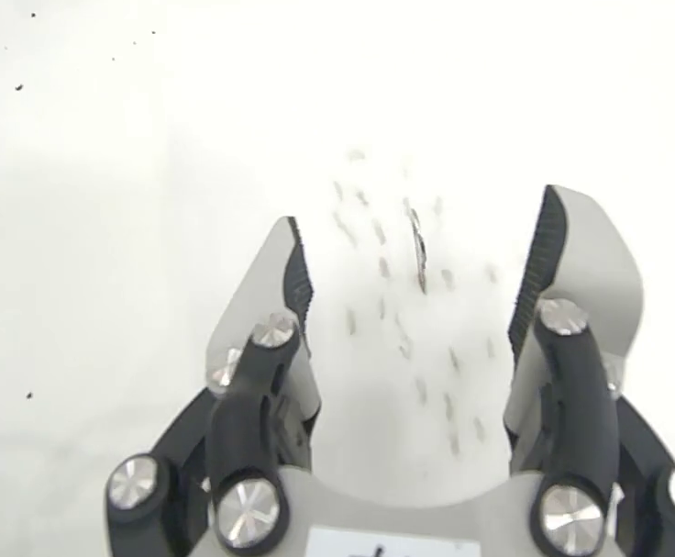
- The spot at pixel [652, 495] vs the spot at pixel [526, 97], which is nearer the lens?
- The nearer one is the spot at pixel [652, 495].
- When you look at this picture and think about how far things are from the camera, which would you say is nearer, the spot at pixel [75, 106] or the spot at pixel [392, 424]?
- Going with the spot at pixel [392, 424].
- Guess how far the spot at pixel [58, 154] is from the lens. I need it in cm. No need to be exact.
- Looks like 20 cm.
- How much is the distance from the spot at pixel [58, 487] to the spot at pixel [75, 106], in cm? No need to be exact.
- Straight line: 16 cm.
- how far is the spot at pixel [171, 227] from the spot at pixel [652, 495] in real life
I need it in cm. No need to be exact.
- They're about 17 cm apart.
